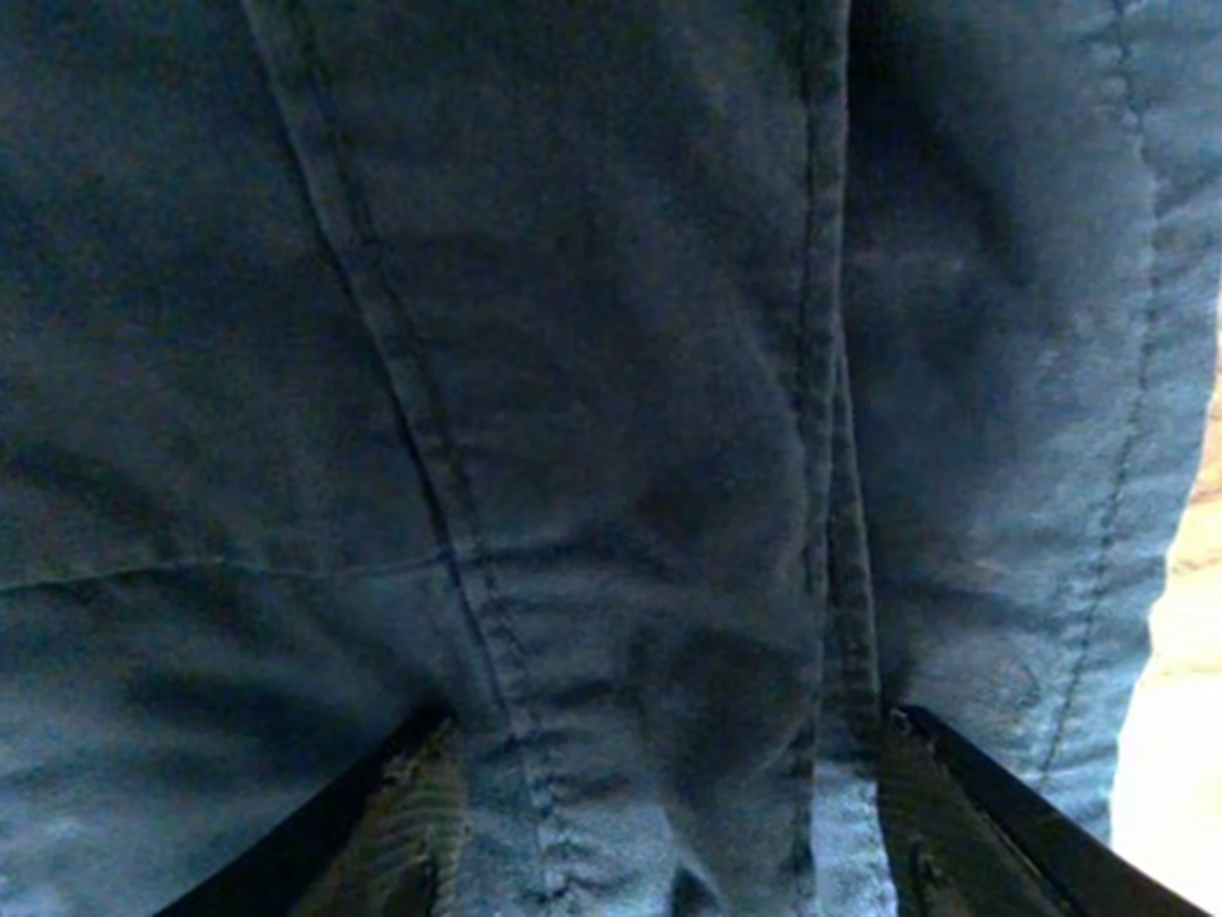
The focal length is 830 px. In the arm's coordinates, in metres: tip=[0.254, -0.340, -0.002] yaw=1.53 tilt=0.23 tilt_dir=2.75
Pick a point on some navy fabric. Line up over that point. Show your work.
Navy fabric: pixel (551, 368)
Spot straight below the gripper: (663, 738)
Error right in the picture ≈ -0.013 m
Error up in the picture ≈ 0.044 m
Picture right, in the arm's axes = (cos(yaw), sin(yaw)) = (cos(1.53), sin(1.53)) = (0.041, 0.999)
Picture up, in the arm's axes = (-sin(yaw), cos(yaw)) = (-0.999, 0.041)
Move = error right * picture right + error up * picture up = -0.013 * (0.041, 0.999) + 0.044 * (-0.999, 0.041) = (-0.044, -0.011) m
Goal = tip + move = (0.254, -0.340) + (-0.044, -0.011) = (0.210, -0.351) m
Distance to move = sqrt((-0.044)^2 + (-0.011)^2) = 0.045 m
Lined up already (within 0.02 m)? 0.045 >= 0.02, so no
